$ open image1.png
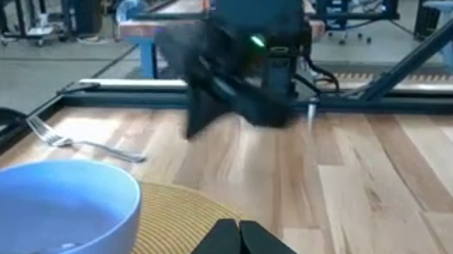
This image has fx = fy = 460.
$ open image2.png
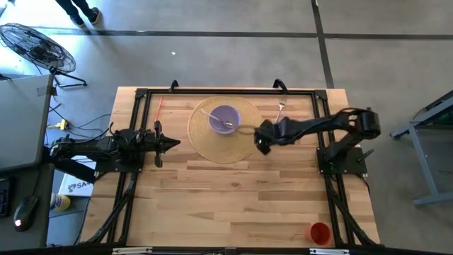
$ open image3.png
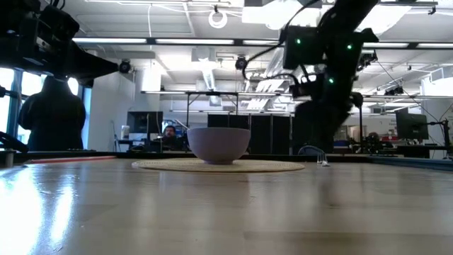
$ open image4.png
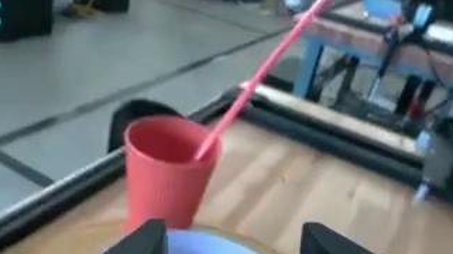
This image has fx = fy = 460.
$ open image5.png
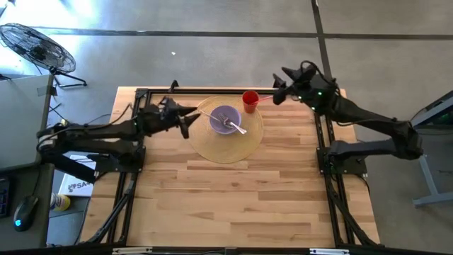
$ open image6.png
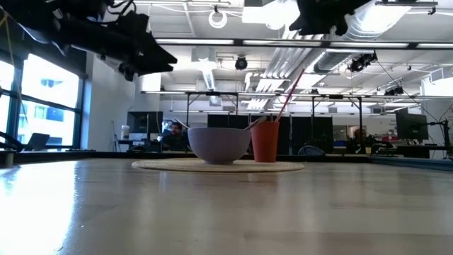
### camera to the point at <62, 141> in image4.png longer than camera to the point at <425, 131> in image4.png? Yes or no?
Yes.

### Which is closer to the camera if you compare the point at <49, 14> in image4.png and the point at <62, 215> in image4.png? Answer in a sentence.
The point at <62, 215> in image4.png is closer to the camera.

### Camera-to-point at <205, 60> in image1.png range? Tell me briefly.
About 44.3 cm.

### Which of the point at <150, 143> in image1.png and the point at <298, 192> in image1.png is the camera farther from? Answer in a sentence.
It's the point at <150, 143> in image1.png.

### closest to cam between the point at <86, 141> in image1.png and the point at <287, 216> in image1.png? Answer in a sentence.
I'd say the point at <287, 216> in image1.png.

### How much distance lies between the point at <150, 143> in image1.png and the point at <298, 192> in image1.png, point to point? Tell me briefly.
Just about 25.1 cm.

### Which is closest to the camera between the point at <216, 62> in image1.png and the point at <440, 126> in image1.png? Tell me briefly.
the point at <216, 62> in image1.png

